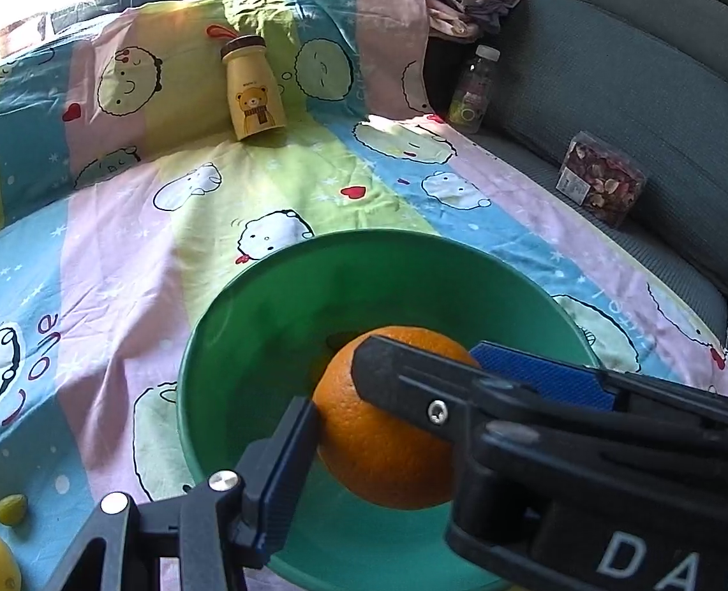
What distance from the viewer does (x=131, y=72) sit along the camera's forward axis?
0.38 metres

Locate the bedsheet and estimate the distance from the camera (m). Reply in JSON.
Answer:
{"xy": [110, 273], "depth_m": 0.285}

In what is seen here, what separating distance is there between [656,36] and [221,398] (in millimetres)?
847

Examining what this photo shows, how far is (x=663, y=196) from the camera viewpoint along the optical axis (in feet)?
1.48

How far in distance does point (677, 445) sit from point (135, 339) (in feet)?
0.89

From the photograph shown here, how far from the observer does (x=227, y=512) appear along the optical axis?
0.07 m

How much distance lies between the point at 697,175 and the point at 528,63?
0.35 metres

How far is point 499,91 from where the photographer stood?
60.2 centimetres

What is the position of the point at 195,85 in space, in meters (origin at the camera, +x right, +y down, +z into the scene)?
(-0.234, -0.280, 0.439)

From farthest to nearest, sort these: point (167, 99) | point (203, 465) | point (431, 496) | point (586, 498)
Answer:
point (167, 99) → point (203, 465) → point (431, 496) → point (586, 498)

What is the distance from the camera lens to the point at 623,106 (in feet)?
1.54

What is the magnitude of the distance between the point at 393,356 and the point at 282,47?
1.826 feet

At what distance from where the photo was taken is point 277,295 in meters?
0.23

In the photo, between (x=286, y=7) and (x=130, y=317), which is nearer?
(x=130, y=317)

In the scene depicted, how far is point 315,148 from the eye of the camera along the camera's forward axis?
0.47 m

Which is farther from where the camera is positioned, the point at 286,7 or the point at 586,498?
the point at 286,7

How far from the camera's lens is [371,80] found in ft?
1.93

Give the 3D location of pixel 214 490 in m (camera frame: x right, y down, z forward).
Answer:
(-0.034, 0.042, 0.074)
